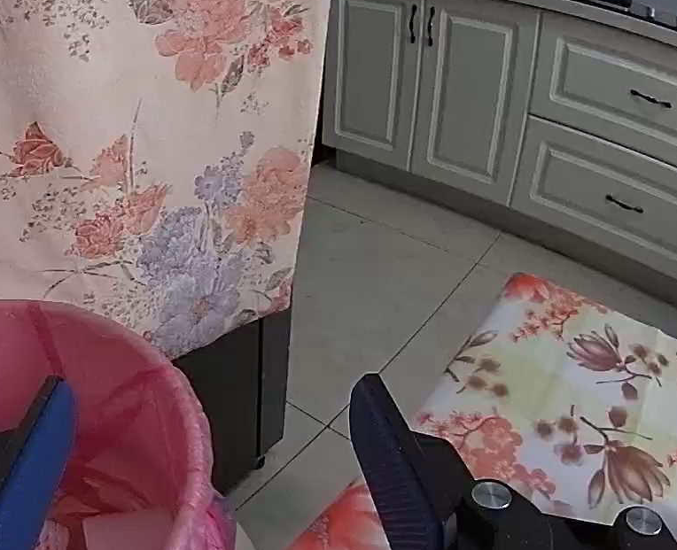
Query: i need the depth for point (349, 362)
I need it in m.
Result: Depth: 1.272 m.
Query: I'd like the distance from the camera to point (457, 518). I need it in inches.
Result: It's 3.2 in away.
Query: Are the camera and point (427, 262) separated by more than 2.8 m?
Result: no
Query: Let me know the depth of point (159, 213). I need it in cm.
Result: Around 49.1 cm.
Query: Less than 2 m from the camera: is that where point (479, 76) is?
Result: yes
